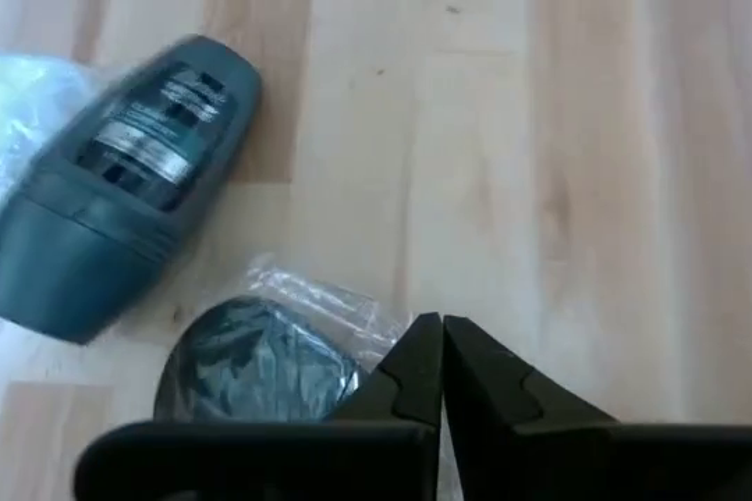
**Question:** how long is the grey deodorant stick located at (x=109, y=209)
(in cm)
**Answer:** At its longest, the grey deodorant stick located at (x=109, y=209) measures roughly 10.8 centimeters.

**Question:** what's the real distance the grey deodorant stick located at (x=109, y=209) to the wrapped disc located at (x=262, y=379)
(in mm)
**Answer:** The grey deodorant stick located at (x=109, y=209) and the wrapped disc located at (x=262, y=379) sit about 66 millimeters from each other.

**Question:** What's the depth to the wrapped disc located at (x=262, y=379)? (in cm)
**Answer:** The range from the camera to the wrapped disc located at (x=262, y=379) is 14.1 centimeters.

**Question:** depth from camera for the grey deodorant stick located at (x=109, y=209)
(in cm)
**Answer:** From the lens, the grey deodorant stick located at (x=109, y=209) is about 12.4 centimeters away.

